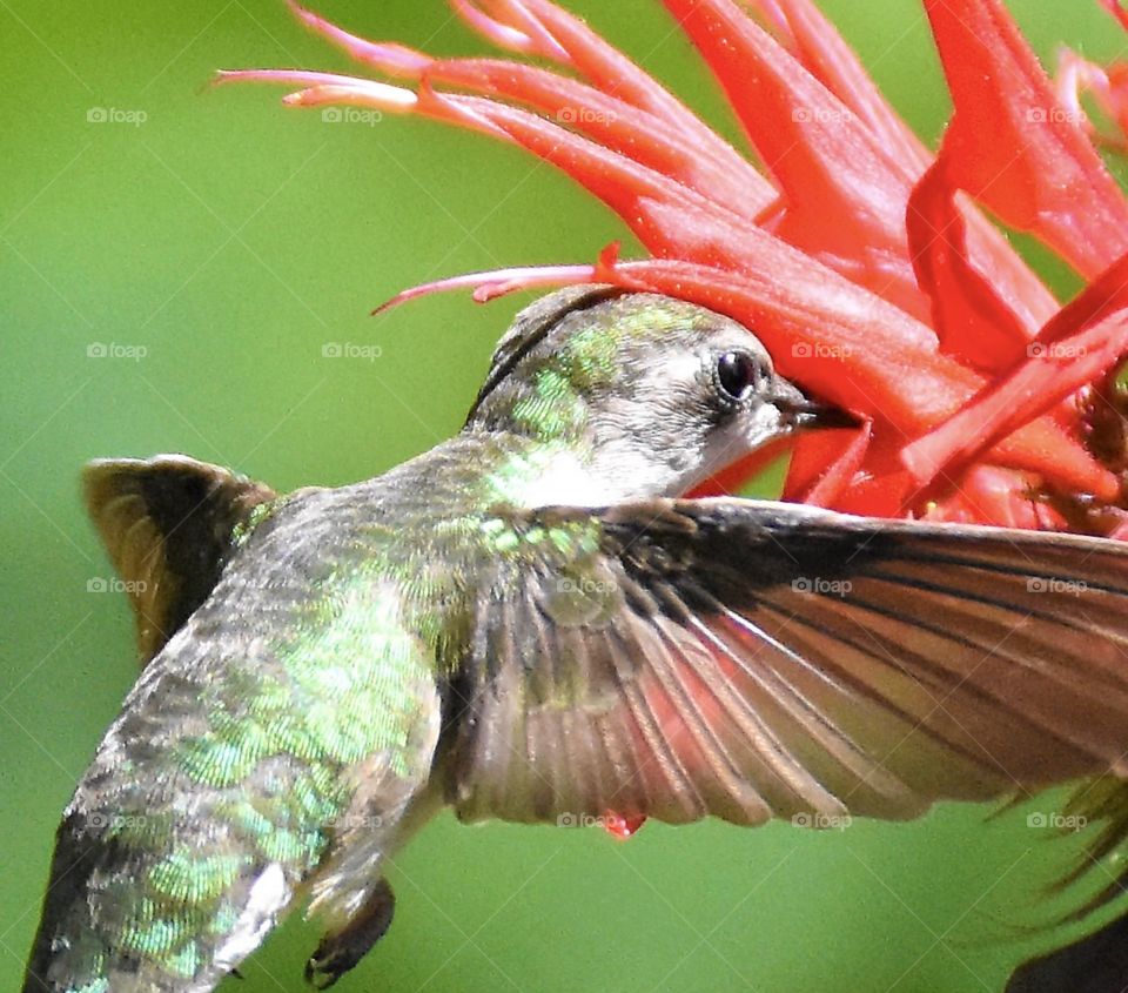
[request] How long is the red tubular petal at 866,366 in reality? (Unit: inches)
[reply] 1.2
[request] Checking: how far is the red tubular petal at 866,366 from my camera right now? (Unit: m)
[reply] 0.156
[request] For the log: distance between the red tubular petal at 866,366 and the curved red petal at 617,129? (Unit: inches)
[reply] 0.9
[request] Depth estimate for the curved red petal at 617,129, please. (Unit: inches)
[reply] 6.5
